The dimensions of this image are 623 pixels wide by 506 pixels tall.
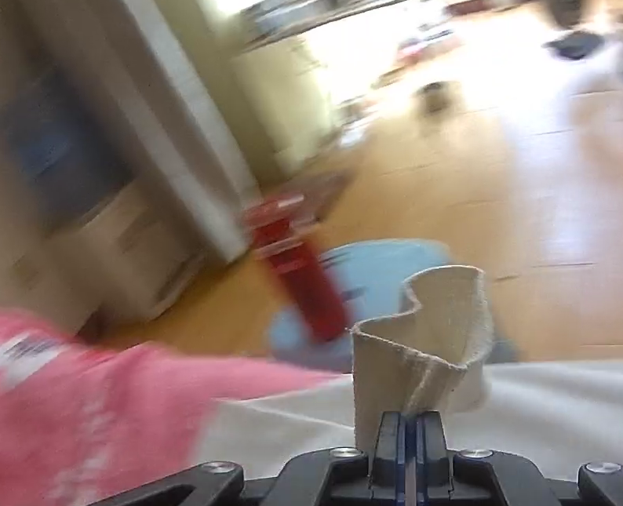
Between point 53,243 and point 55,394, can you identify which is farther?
point 53,243

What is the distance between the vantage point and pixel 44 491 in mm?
450

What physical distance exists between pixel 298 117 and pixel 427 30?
32.45 inches

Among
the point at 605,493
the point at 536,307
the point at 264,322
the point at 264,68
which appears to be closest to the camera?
the point at 605,493

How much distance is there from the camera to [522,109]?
1.699 metres

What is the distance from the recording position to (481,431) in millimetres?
299

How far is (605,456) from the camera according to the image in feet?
0.823

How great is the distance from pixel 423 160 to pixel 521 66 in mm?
647

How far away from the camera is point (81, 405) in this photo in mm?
521

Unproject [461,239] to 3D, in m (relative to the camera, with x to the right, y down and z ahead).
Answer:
(0.345, -0.032, 1.322)

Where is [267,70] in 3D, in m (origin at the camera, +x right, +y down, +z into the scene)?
(-0.156, -0.600, 1.871)

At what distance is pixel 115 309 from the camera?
1.708m

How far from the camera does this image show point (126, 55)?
142.8 centimetres

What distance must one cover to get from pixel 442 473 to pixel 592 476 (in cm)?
2.6

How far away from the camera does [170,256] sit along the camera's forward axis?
1.724m

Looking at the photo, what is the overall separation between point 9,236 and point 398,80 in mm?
1615

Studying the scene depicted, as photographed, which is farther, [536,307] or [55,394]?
[536,307]

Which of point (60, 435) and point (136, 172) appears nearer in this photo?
point (60, 435)

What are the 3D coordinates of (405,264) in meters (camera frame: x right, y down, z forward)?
(0.141, 0.018, 0.876)

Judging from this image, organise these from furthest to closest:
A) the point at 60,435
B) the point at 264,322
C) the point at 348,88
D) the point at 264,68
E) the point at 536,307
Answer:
the point at 348,88
the point at 264,68
the point at 264,322
the point at 536,307
the point at 60,435

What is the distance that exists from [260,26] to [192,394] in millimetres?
1538

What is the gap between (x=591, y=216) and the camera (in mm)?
1165

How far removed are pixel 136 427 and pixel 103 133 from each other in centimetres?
126.8
